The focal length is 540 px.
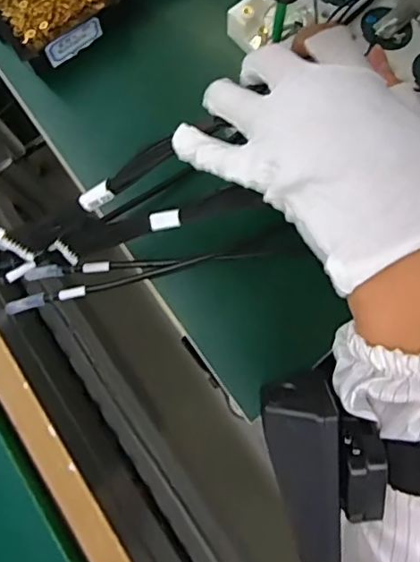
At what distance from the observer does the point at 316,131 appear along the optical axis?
0.236 m

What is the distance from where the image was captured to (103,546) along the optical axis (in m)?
0.370

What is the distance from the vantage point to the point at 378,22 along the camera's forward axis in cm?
29.7

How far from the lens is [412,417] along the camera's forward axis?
0.749ft

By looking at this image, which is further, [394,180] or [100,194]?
[100,194]

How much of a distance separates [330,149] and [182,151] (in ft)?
0.318

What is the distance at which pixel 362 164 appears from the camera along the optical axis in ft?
0.743

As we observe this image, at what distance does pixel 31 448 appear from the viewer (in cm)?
38.3

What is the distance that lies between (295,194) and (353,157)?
3.4 cm

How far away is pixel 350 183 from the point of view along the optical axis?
22.7 centimetres

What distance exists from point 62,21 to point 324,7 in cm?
25.5

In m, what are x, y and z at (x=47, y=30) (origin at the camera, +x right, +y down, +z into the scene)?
(-0.144, -0.220, 0.441)

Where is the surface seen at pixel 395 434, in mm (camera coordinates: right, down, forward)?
(76, 57, 238)

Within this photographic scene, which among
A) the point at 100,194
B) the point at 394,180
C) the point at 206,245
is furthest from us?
the point at 206,245

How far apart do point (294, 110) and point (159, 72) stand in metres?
0.276

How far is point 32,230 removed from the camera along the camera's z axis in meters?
0.762

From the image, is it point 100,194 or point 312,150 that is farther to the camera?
point 100,194

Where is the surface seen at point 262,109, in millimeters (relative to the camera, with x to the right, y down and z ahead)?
(26, -87, 258)

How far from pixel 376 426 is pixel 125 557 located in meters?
0.193

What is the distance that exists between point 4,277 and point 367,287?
26.3 cm

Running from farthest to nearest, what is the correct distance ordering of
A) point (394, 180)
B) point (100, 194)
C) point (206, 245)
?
point (206, 245) > point (100, 194) > point (394, 180)

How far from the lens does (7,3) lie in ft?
1.462
